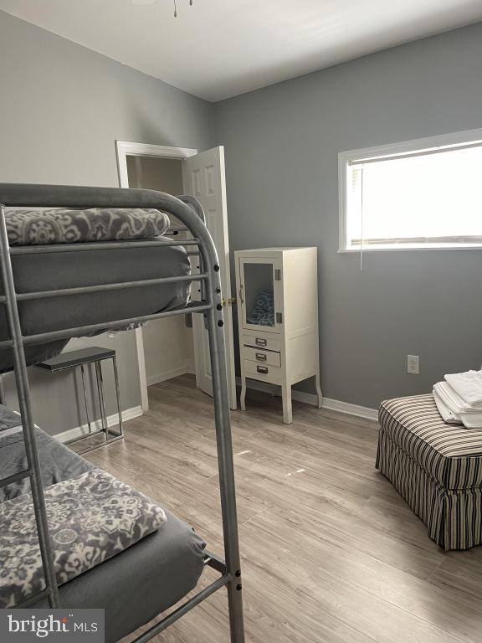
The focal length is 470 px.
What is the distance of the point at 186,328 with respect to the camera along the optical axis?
4867 millimetres

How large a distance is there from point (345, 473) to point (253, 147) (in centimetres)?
257

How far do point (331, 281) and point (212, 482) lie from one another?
5.48ft

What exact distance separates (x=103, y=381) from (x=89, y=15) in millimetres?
2309

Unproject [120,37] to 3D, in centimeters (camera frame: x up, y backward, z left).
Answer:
(174, -290, 74)

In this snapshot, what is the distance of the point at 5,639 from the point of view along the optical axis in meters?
0.90

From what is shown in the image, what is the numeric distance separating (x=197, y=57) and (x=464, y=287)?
228 centimetres

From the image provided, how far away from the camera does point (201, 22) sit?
2666 mm

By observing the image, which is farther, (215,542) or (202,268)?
(215,542)

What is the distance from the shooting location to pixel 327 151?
3332 mm

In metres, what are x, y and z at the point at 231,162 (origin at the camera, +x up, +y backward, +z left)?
(1.34, -4.01, 0.08)

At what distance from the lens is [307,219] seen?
3.55m

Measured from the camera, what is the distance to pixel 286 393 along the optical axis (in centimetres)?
336

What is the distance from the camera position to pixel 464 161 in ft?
9.11

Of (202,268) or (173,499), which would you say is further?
(173,499)

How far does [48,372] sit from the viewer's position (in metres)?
3.16

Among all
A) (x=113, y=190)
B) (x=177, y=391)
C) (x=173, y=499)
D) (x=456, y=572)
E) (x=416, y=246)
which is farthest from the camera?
(x=177, y=391)

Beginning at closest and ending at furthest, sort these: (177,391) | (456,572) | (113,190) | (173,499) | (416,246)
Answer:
(113,190)
(456,572)
(173,499)
(416,246)
(177,391)

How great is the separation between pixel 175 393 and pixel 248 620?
263cm

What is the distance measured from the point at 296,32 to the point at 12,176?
190cm

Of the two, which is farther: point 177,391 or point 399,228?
point 177,391

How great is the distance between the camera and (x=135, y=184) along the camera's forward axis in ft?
14.4

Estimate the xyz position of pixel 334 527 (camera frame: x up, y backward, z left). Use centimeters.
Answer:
(-96, -221, -44)
